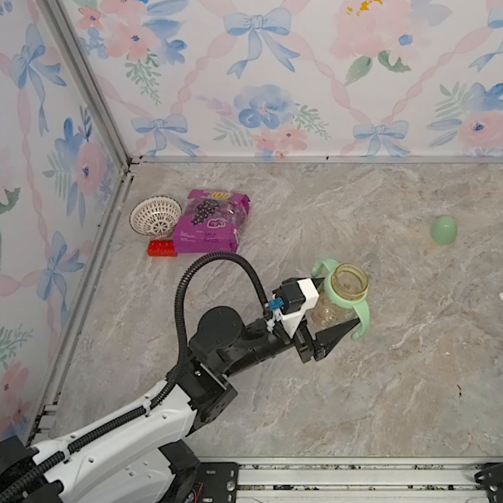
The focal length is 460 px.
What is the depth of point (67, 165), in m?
1.02
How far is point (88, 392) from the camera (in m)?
0.86
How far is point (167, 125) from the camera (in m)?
1.19
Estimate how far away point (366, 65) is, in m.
1.06
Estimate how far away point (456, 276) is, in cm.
102.3
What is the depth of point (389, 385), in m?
0.87
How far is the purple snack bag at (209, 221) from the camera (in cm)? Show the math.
Edge pixels: (175, 221), (243, 221)
True size ≈ 15.0 cm
Size in pixels = 243 - 175 = 68 px
Depth = focal length × true size / size in pixels = 460 × 15.0 / 68 = 101.5 cm
